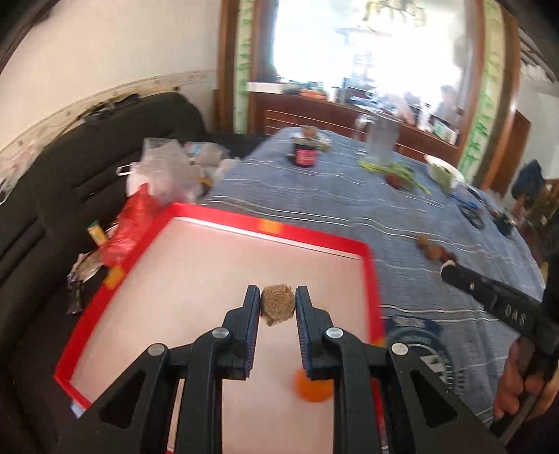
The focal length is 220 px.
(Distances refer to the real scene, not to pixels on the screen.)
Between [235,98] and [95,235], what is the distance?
1222 millimetres

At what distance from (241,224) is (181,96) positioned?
1.136 meters

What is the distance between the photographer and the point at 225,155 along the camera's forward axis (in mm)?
968

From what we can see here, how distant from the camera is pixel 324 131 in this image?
0.649 m

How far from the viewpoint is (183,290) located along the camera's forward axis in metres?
0.195

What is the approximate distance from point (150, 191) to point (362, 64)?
125.5 centimetres

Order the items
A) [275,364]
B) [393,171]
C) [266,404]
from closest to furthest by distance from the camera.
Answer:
[266,404]
[275,364]
[393,171]

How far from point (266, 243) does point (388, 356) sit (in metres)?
0.209

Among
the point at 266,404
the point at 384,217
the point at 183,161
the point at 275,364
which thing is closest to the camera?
the point at 266,404

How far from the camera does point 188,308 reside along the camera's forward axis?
0.598ft

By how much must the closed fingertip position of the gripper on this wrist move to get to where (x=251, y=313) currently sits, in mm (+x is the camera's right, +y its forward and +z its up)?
(-12, -38, 0)

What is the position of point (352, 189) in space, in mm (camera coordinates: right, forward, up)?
(146, 396, 91)

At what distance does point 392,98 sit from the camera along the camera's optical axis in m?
0.808

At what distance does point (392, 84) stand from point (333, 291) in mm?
1236

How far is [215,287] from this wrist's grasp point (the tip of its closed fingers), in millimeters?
99

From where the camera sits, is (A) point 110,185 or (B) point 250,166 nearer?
(B) point 250,166

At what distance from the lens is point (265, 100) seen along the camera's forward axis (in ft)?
3.476

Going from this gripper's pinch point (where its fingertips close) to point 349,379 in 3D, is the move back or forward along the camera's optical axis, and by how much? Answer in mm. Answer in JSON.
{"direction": "back", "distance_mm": 79}

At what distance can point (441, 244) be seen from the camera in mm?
298

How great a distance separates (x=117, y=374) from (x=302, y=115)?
3.960 feet

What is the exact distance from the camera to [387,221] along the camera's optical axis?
13.06 inches

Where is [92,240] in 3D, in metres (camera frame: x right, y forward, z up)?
(-0.728, 0.616, -0.015)

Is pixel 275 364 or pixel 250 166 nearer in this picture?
pixel 275 364

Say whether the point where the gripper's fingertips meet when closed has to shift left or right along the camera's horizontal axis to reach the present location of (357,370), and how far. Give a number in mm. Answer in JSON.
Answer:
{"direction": "right", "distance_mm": 26}

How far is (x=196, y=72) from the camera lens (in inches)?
43.69

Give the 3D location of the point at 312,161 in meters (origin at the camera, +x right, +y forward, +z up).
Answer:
(0.076, 0.448, 0.163)

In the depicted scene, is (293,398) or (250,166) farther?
(250,166)
